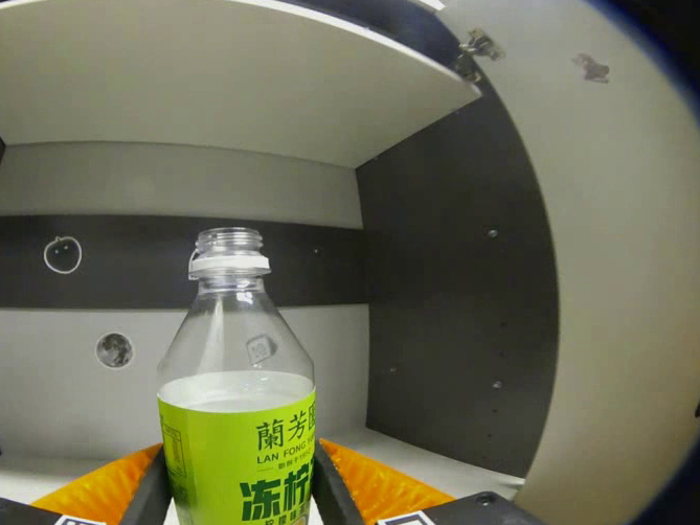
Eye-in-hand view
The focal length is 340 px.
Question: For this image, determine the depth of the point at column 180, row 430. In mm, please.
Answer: about 92 mm

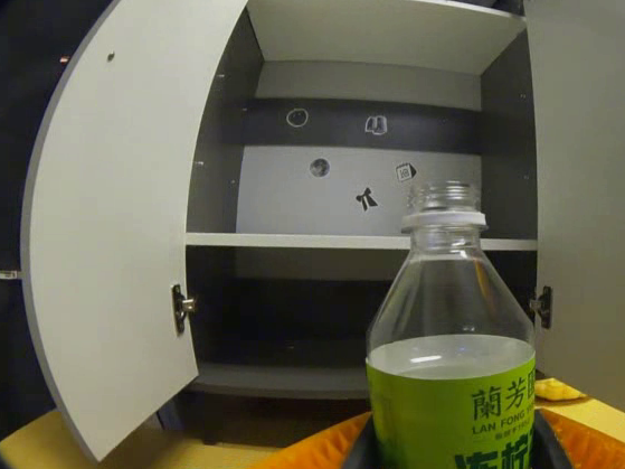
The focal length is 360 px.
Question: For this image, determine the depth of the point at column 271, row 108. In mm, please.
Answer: about 694 mm

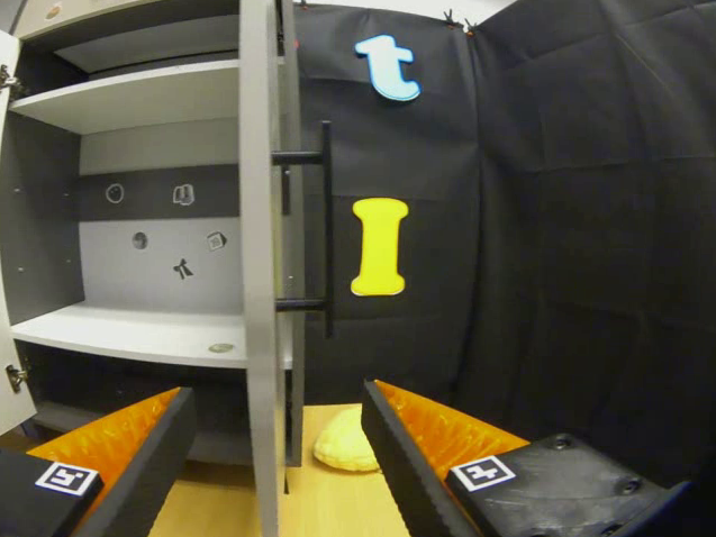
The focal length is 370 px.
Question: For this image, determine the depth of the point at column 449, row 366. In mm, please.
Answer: about 1258 mm

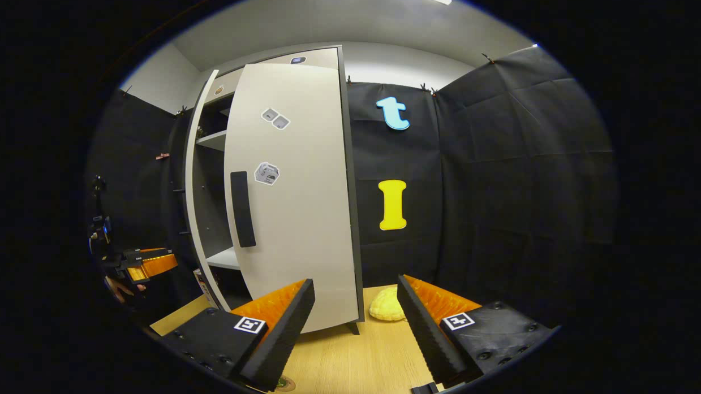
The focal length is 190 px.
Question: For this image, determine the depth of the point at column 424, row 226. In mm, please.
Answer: about 1098 mm

